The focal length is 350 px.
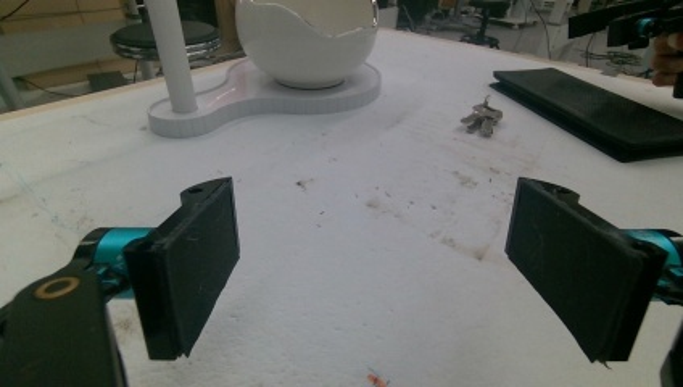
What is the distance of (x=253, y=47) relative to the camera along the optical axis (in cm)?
31.3

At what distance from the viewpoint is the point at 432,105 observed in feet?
1.205

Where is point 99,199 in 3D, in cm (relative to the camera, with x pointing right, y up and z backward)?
(-14.8, -0.3, -21.1)

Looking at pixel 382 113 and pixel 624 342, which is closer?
pixel 624 342

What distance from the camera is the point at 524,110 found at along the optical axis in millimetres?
373

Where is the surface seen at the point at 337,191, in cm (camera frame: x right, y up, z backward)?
(-0.3, 0.2, -23.2)

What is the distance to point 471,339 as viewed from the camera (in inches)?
5.84

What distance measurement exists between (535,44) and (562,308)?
3.453m

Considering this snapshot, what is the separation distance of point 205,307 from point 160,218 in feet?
0.449

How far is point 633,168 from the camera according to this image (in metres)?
0.280

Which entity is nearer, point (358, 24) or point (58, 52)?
point (358, 24)

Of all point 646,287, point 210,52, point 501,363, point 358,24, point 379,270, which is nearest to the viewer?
point 646,287

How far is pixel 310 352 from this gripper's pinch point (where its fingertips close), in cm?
6.6

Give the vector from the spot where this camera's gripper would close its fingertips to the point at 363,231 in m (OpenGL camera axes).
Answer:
(0.003, -0.014, -0.087)

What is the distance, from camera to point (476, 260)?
186 millimetres

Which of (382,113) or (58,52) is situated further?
(58,52)

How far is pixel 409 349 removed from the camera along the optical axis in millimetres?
143

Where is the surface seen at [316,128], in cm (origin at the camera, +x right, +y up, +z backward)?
(-2.2, 5.8, -30.8)

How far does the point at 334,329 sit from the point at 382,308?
0.081 ft

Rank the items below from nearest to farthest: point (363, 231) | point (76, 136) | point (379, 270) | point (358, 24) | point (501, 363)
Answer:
point (501, 363), point (379, 270), point (363, 231), point (76, 136), point (358, 24)

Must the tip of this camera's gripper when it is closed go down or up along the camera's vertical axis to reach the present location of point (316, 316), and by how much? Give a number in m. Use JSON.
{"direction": "down", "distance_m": 0.047}

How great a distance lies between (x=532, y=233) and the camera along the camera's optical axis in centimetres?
9.4

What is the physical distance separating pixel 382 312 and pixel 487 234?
3.41 inches

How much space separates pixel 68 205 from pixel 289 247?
136 mm

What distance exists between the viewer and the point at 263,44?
30.5 cm

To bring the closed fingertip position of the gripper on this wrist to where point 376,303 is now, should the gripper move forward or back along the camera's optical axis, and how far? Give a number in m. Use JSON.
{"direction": "forward", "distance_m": 0.047}
